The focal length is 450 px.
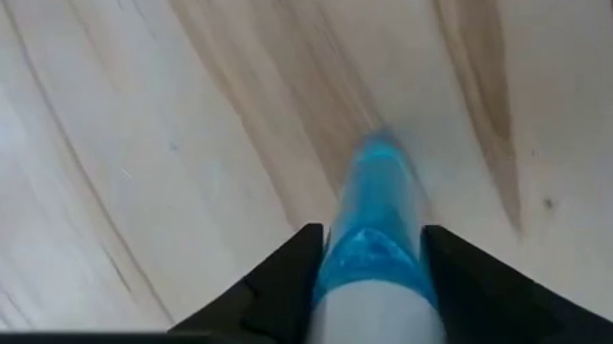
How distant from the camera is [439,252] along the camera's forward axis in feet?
0.293

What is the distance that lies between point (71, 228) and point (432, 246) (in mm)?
133

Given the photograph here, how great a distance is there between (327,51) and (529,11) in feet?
0.181

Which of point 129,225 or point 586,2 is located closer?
point 586,2

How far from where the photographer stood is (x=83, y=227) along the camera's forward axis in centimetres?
16.5

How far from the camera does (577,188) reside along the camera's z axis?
12.9cm

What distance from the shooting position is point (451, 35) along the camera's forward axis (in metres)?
0.120

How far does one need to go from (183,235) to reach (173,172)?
2.4 centimetres

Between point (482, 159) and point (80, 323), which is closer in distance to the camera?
point (482, 159)

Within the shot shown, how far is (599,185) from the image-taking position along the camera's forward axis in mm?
127

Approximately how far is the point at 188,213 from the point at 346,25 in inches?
3.20

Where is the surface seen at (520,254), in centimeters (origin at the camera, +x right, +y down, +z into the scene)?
(6.9, 2.7, 14.0)

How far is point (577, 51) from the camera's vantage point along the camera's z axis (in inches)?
4.56

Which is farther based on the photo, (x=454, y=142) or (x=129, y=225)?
(x=129, y=225)

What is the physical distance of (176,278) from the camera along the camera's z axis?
166mm

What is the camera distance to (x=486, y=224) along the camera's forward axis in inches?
5.43

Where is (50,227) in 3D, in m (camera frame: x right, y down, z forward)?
(-0.093, 0.020, 0.168)
